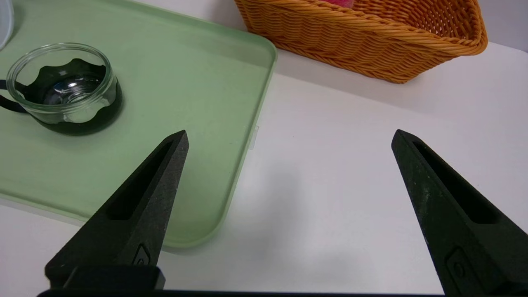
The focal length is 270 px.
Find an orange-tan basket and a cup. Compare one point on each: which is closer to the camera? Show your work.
Orange-tan basket: at (385, 39), depth ~ 27.8 cm
Cup: at (61, 83), depth ~ 25.0 cm
Comparison: 25.0 < 27.8
Answer: cup
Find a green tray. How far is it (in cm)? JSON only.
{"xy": [193, 65], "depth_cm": 31.7}
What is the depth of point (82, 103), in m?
0.211
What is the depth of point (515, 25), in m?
0.408
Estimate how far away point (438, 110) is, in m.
0.336
